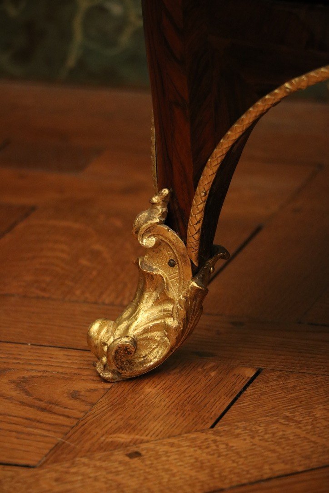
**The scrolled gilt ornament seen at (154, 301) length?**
It's about 120 millimetres long.

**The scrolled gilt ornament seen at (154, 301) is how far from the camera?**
I'd say 717 millimetres.

